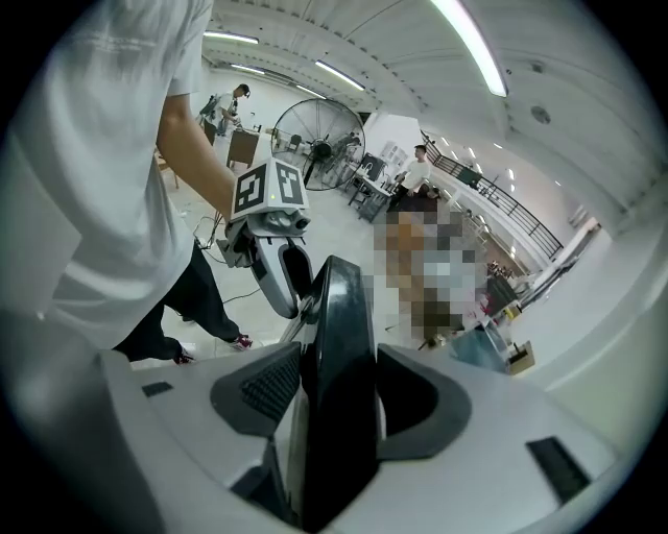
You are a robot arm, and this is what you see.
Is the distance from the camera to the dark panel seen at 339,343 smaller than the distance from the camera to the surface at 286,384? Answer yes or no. No.
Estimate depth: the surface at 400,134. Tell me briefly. The estimated depth of the surface at 400,134 from the camera is 3822 millimeters.
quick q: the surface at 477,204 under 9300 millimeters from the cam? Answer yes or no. Yes.
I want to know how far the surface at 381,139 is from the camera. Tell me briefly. The camera sees the surface at 381,139 at a depth of 3857 millimeters.
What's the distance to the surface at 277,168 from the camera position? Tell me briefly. The camera is separated from the surface at 277,168 by 165 millimeters.
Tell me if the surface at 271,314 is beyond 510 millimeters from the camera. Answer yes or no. Yes.
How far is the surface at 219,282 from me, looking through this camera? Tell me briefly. The range from the camera to the surface at 219,282 is 1147 millimeters.
